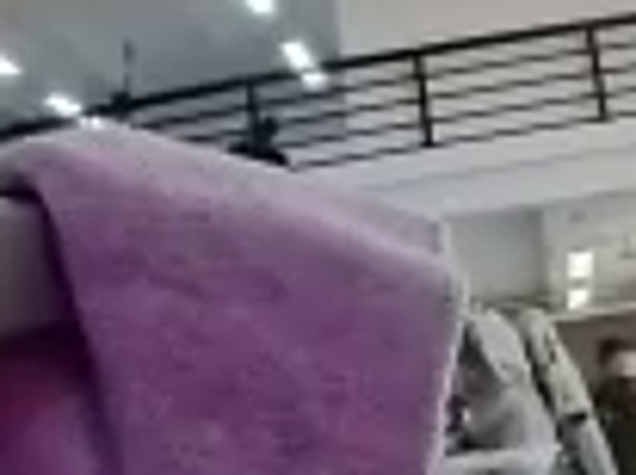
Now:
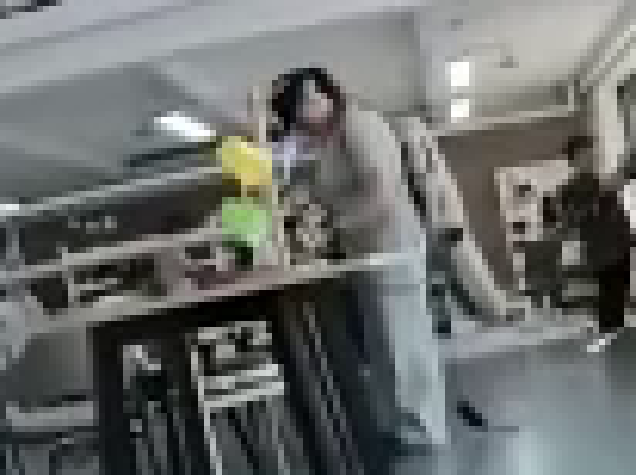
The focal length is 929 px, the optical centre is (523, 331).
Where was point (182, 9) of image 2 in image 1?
[325, 196]
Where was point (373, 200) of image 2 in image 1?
[500, 399]
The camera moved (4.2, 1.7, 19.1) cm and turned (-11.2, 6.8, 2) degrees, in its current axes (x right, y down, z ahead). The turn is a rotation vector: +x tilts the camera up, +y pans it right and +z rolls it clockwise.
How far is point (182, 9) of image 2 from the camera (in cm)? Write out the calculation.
Match in image 1: (325, 196)
Lens distortion: too large to triangulate
Depth ≈ 545.2 cm
